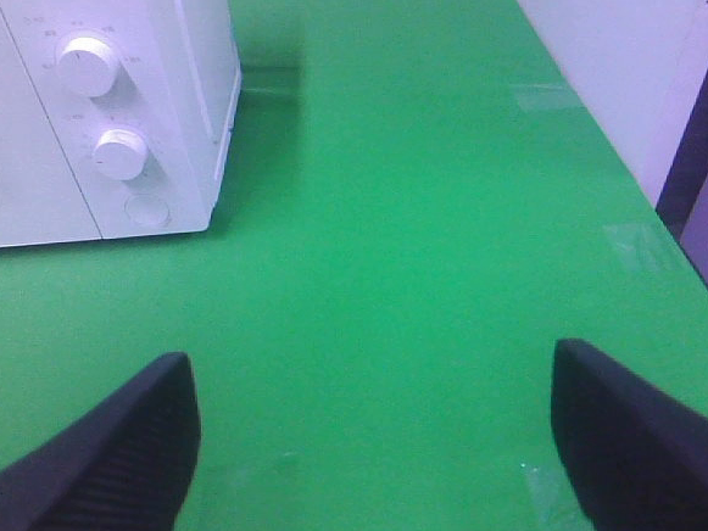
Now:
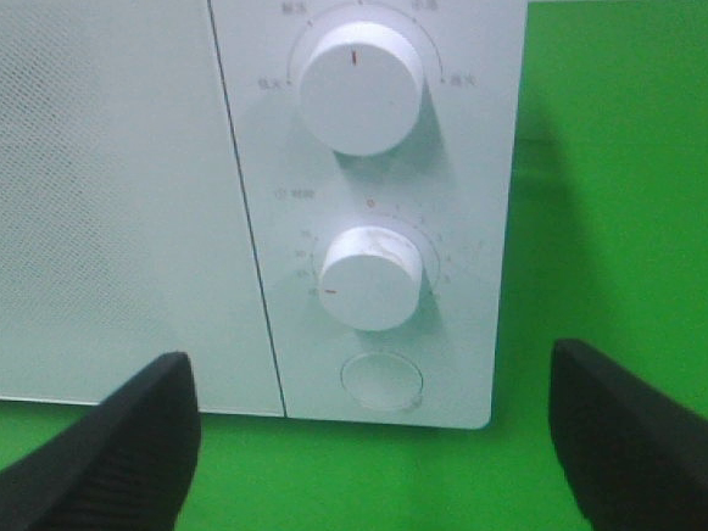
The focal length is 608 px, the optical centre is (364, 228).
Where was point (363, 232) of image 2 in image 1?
[111, 132]
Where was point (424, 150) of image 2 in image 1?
[129, 91]
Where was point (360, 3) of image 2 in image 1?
[79, 30]
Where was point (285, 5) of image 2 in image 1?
[46, 32]
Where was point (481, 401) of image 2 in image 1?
[202, 215]
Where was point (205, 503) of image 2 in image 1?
[62, 282]
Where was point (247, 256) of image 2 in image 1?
[58, 150]
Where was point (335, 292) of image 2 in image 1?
[102, 162]
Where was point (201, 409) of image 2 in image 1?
[54, 240]
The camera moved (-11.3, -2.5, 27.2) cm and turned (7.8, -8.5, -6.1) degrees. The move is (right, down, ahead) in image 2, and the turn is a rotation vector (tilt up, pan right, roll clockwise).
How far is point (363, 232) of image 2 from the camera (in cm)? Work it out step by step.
In image 1: (111, 132)
Lens distortion: small
With the camera's turn undone = (111, 132) rotated by (-7.8, 8.5, 6.1) degrees = (221, 198)
Shift in x = 221 - 363 = -142 px
Pixels from centre = 221 - 364 = -143 px
Depth = (focal length · move right - pixels from centre · move ahead) / shift = (608 · (-11.3) - (-143) · 27.2) / (-142) = (-6870.4 - (-3889.6)) / (-142) = -2980.8 / (-142) = 21.0 cm
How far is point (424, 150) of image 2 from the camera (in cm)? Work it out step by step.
In image 1: (129, 91)
Lens distortion: small
With the camera's turn undone = (129, 91) rotated by (-7.8, 8.5, 6.1) degrees = (242, 162)
Shift in x = 242 - 424 = -182 px
Pixels from centre = 242 - 364 = -122 px
Depth = (focal length · move right - pixels from centre · move ahead) / shift = (608 · (-11.3) - (-122) · 27.2) / (-182) = (-6870.4 - (-3318.4)) / (-182) = -3552 / (-182) = 19.5 cm
